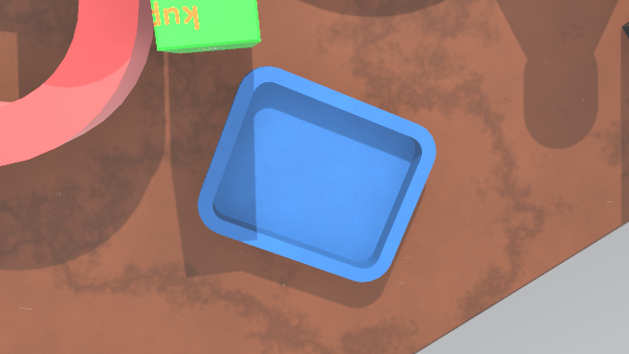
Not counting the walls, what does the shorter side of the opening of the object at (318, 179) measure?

59 mm

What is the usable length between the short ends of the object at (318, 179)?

74 mm

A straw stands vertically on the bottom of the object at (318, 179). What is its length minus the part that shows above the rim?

11 mm

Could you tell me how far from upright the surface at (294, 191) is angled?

90°

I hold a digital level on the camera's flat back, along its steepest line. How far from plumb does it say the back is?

78°

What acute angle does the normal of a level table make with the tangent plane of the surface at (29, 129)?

90°

